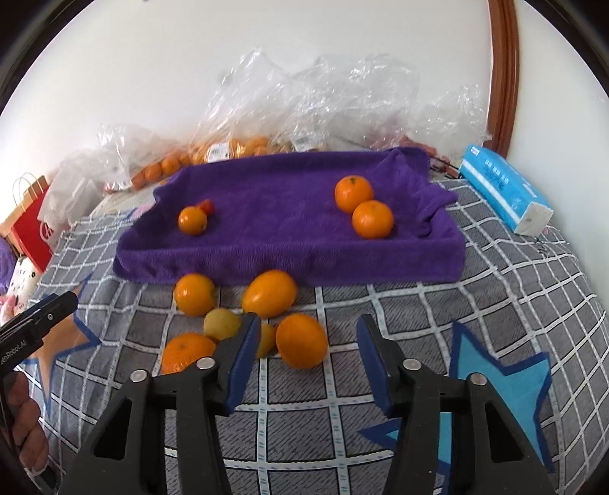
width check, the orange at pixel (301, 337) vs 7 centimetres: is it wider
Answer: no
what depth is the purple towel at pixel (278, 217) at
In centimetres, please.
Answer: Roughly 25.3 centimetres from the viewpoint.
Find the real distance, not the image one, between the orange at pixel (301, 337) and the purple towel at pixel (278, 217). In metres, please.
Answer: Roughly 0.153 metres.
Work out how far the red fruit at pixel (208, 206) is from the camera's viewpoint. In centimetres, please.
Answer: Estimated at 25.0 centimetres.
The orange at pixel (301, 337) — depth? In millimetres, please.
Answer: About 133 millimetres from the camera.
